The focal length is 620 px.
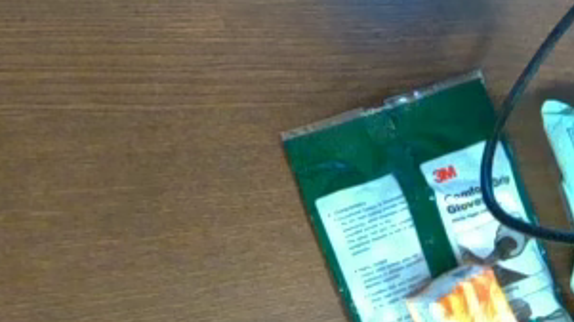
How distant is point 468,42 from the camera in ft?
1.452

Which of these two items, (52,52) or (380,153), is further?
(380,153)

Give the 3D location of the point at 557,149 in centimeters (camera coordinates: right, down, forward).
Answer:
(17.4, -0.8, 42.0)

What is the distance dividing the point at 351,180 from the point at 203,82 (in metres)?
0.108

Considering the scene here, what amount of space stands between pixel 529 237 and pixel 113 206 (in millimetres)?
253

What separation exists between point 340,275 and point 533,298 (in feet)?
0.390

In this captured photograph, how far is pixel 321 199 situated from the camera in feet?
1.234

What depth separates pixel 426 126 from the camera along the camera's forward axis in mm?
400

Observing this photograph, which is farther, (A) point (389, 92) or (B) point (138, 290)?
(A) point (389, 92)

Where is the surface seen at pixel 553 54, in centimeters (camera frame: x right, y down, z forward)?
(19.0, -7.7, 46.5)

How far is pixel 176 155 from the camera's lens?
35.9 cm

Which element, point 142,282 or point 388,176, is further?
point 388,176

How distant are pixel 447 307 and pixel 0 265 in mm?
240

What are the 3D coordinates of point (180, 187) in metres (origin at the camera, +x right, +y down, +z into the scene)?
(-0.062, 0.015, 0.355)

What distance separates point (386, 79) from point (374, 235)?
107 millimetres

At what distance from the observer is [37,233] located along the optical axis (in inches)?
12.75

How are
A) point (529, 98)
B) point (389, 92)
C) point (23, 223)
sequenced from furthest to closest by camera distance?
point (529, 98)
point (389, 92)
point (23, 223)

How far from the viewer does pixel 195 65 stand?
37.5 centimetres

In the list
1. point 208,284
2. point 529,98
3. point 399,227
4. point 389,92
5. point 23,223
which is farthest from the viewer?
point 529,98

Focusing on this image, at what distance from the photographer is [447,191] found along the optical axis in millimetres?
392

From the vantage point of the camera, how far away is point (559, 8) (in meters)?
0.476

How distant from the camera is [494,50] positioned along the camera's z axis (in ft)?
1.471

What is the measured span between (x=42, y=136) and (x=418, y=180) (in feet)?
0.737
